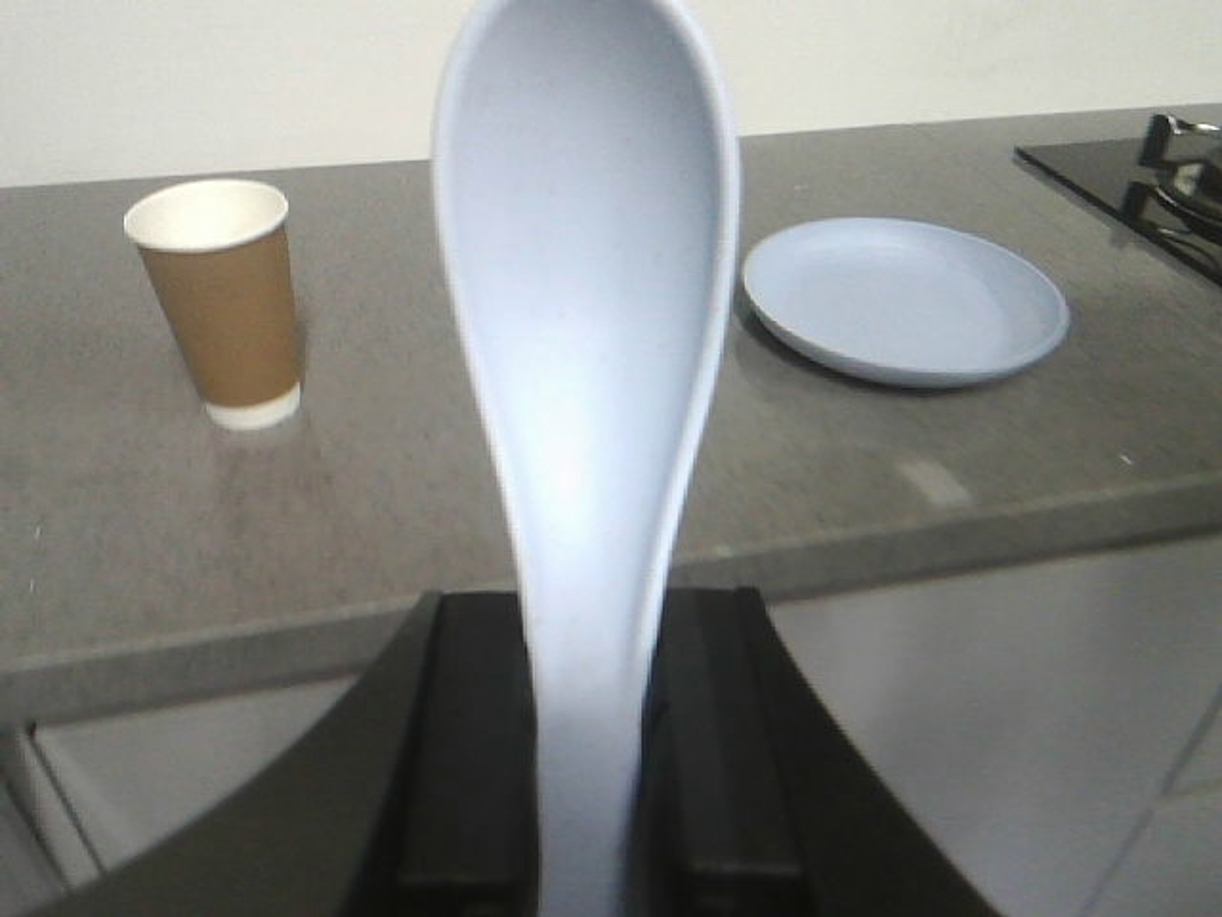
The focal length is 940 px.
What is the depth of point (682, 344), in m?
0.118
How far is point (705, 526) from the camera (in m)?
0.525
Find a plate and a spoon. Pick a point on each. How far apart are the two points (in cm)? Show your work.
Plate: pixel (888, 300), depth ~ 70.8 cm
Spoon: pixel (587, 148), depth ~ 12.0 cm
Offset in the image plane ~ 23.2 cm
Depth offset = 70.8 - 12.0 = 58.8 cm
Distance = sqrt(offset in the image plane**2 + depth offset**2) = sqrt(23.2**2 + 58.8**2) = 63.2 cm
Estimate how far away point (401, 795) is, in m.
0.078
